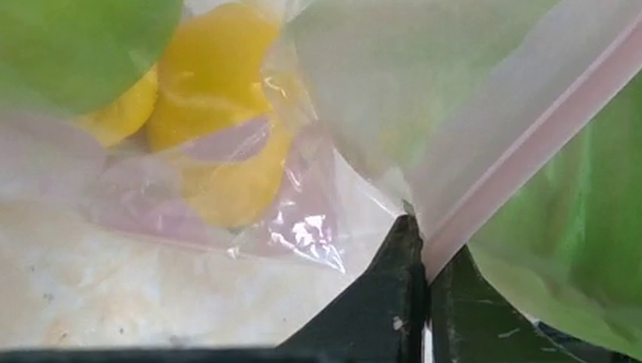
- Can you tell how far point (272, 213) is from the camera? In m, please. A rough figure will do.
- approximately 0.31m
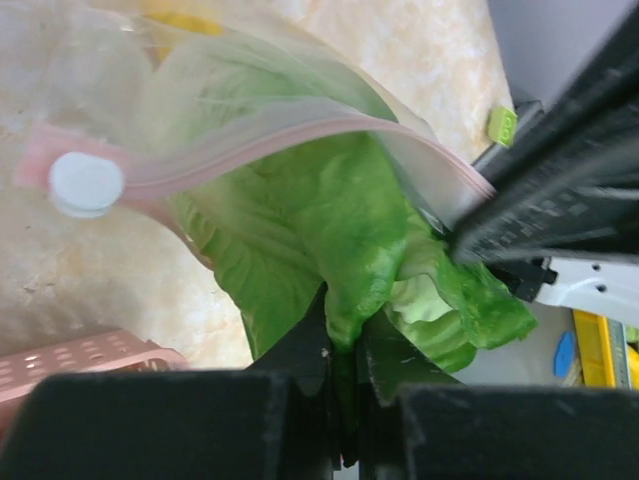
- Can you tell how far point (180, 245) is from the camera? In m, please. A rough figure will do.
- approximately 0.34m
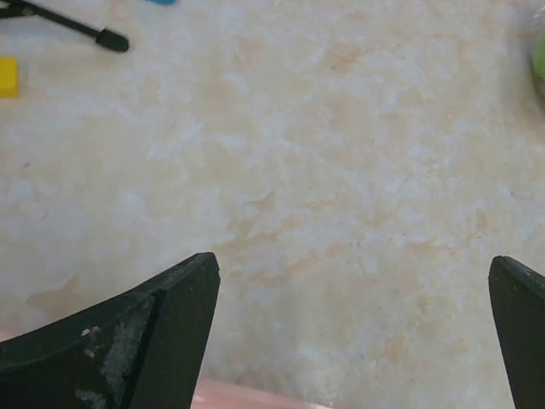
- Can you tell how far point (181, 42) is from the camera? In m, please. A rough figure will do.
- approximately 0.41m
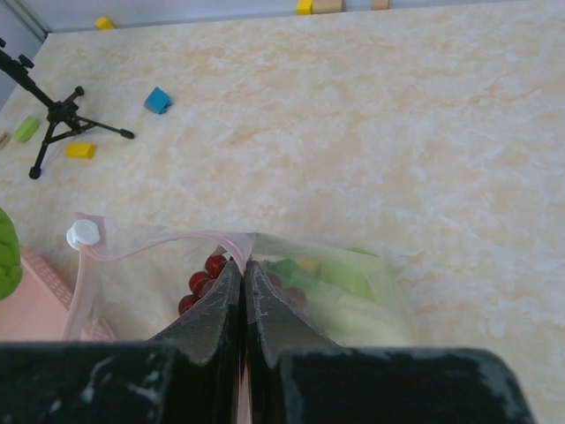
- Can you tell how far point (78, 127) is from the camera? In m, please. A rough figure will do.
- approximately 0.63m
